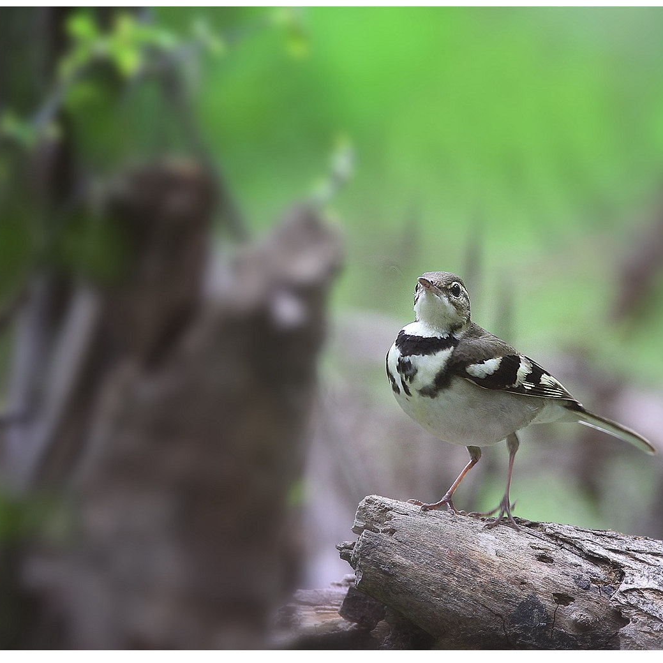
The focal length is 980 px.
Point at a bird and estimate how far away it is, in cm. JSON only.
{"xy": [477, 385], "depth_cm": 52.5}
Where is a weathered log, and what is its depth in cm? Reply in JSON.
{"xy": [582, 589], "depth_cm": 53.4}
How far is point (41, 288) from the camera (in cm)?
79.6
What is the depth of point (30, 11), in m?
0.78
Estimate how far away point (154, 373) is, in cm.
77.8
